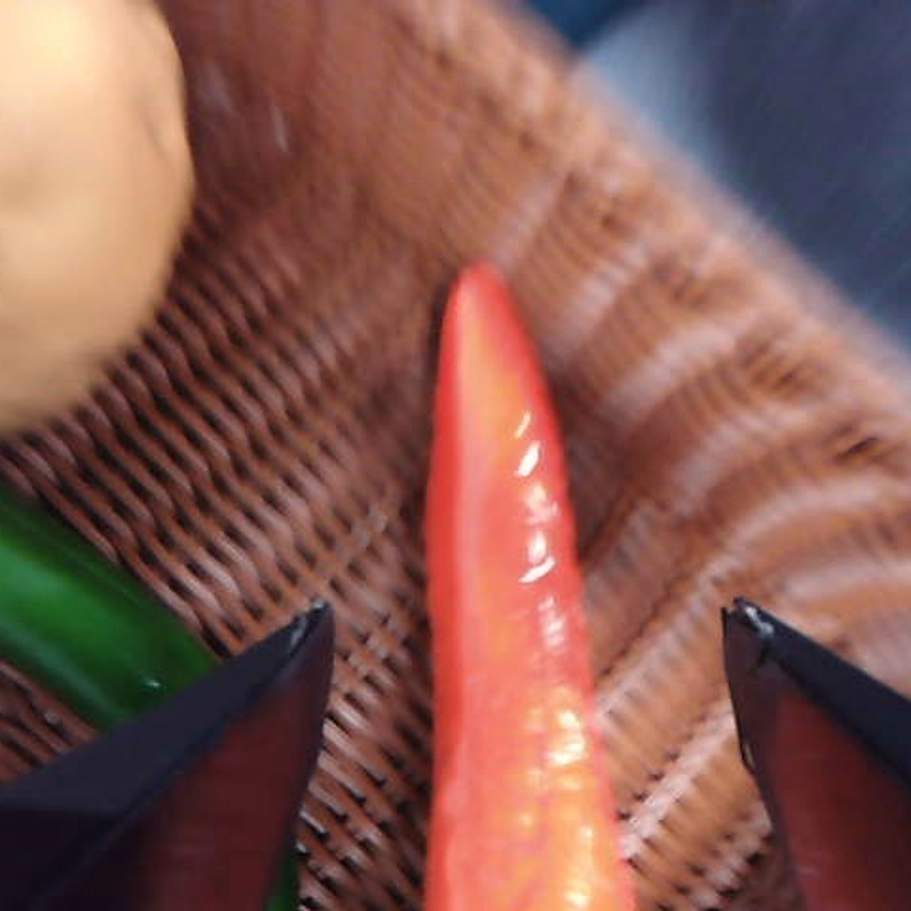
1. If the image were rotated by two quarter turns, would the tan potato near x=35, y=200 sit on the right or left?
Right.
2. If someone accidentally deleted half the image and the tan potato near x=35, y=200 survived, which half went, left or right?
Right.
3. Is there more horizontal room between the green vegetable near x=44, y=598 and the right edge of the photo than between it and the left edge?
Yes.
